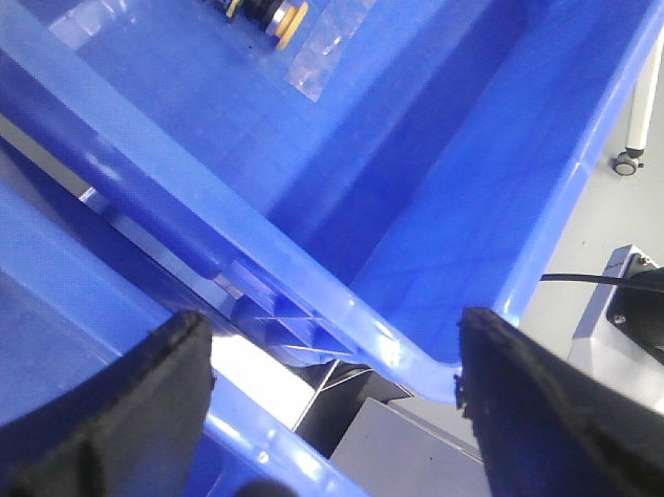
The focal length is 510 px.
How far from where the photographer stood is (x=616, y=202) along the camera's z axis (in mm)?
1526

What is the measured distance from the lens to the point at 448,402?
0.202m

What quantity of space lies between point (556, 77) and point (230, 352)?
277 millimetres

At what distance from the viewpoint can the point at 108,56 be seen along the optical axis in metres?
0.323

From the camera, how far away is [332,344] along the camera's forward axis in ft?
0.801

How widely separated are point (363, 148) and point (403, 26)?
4.70 inches

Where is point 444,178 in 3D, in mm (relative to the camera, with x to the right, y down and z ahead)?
(83, -52, 378)

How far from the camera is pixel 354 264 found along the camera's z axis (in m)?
0.374

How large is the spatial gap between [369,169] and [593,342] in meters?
0.261

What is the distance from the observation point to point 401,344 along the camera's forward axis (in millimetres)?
196

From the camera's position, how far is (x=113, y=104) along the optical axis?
0.164 m

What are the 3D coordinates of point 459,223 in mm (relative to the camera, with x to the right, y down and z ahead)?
(75, -15, 303)

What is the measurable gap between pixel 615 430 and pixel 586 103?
0.264 metres

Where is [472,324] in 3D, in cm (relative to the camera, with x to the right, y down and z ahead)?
(3.0, 1.6, 11.1)

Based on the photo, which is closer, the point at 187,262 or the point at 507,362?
the point at 507,362

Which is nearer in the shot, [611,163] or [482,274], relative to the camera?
[482,274]

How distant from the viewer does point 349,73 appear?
15.52 inches

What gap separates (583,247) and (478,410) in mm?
1513

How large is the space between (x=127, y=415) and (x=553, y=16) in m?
0.487

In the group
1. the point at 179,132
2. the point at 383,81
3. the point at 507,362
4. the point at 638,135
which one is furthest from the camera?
the point at 638,135

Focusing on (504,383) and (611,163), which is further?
(611,163)

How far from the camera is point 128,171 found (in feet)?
0.583

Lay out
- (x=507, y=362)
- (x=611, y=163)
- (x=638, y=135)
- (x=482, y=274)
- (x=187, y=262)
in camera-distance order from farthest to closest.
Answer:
(x=611, y=163) > (x=638, y=135) > (x=482, y=274) > (x=187, y=262) > (x=507, y=362)
